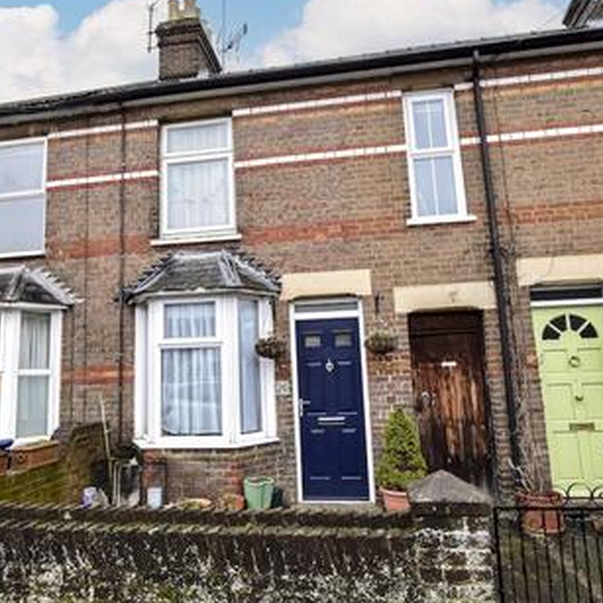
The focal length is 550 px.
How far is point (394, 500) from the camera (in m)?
6.283
